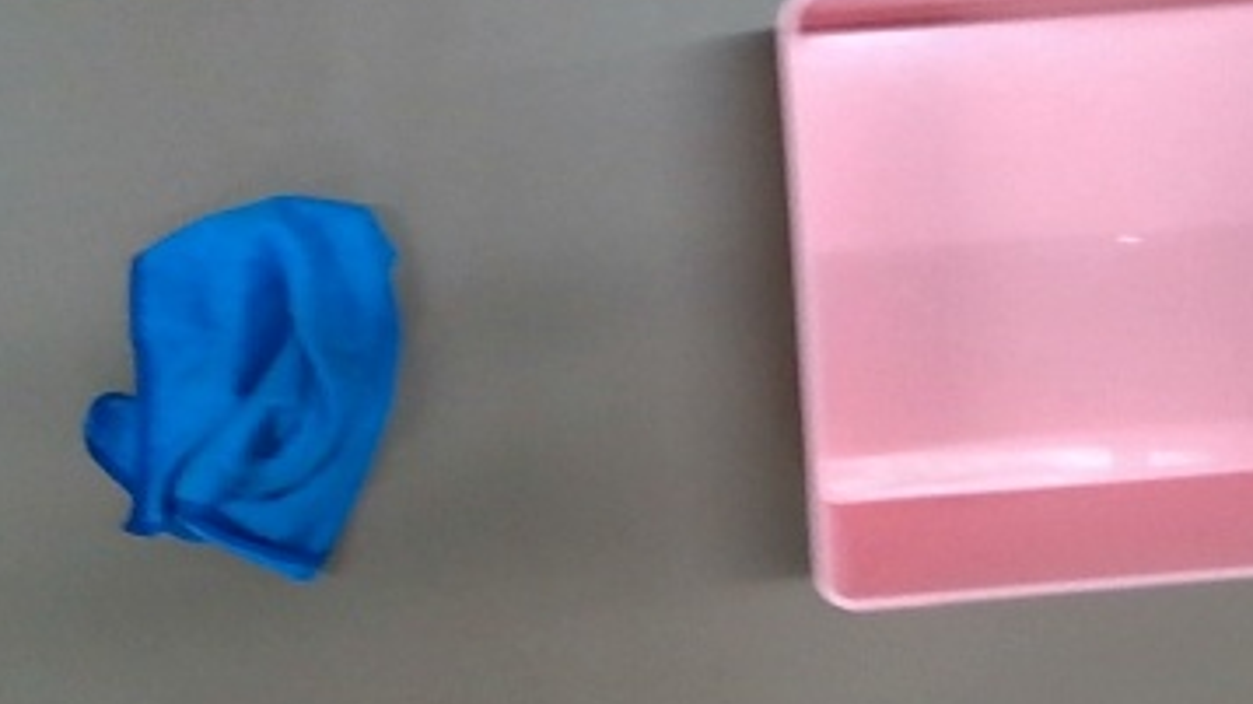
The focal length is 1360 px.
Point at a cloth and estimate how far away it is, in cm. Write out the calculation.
Location: (267, 320)
Edges: (198, 541), (305, 197)
Apparent span = √((305 - 198)² + (541 - 197)²) = 360 px
Real span ≈ 15.8 cm
Distance = focal length · real span / apparent span = 1360 · 15.8 / 360 = 59.7 cm
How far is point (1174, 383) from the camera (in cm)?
61.0
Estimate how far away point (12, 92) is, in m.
0.593
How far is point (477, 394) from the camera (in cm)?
61.6
